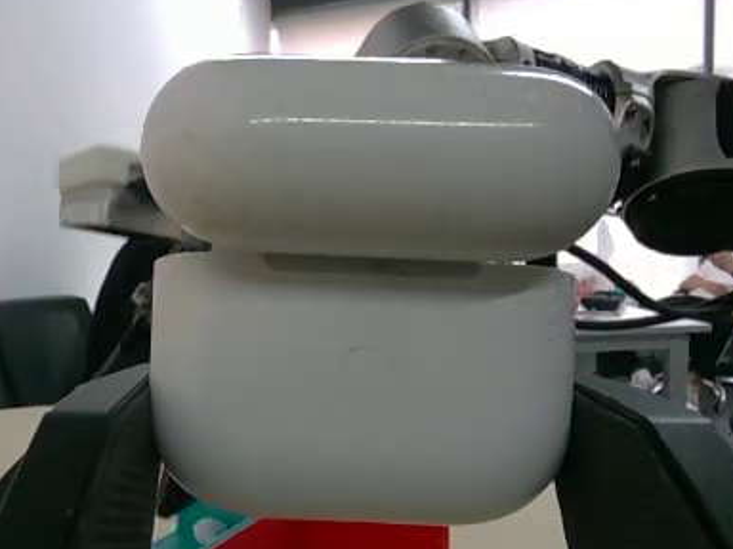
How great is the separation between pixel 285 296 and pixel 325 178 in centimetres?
1.5

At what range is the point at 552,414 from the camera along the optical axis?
3.42 inches

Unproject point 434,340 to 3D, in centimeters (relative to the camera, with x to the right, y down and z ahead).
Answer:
(0.7, 0.8, 8.5)

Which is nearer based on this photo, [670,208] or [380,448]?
[380,448]

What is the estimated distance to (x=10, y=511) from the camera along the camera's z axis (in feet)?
0.20

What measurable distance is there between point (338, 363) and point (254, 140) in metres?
0.03

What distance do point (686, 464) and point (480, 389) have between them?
23 millimetres

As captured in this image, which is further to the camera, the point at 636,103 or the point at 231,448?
the point at 636,103

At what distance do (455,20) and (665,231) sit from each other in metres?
0.14

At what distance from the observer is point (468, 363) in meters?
0.09

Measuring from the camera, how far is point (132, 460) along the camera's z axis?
7.8 cm

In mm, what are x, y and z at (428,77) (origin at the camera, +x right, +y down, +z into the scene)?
(6, -20, 80)

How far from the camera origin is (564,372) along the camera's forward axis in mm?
89

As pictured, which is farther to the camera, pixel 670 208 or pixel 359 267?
pixel 670 208

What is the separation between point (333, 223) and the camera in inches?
3.14

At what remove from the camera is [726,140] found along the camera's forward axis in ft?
1.17

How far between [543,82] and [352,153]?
0.073 feet

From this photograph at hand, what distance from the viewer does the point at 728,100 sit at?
0.35 meters

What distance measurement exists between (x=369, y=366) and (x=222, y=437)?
0.061 feet

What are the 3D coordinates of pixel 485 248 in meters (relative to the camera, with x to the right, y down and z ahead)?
(0.013, -0.003, 0.083)

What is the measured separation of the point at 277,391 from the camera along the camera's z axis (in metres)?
0.08
